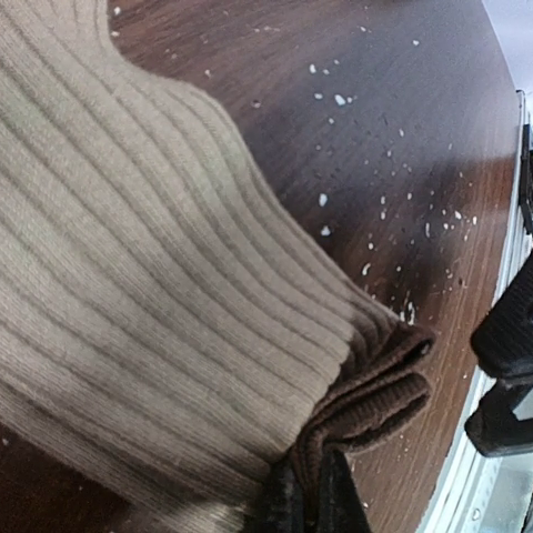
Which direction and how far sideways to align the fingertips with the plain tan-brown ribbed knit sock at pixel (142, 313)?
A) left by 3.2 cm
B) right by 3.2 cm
A

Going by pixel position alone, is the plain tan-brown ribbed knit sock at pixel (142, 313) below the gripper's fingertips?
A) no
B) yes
A

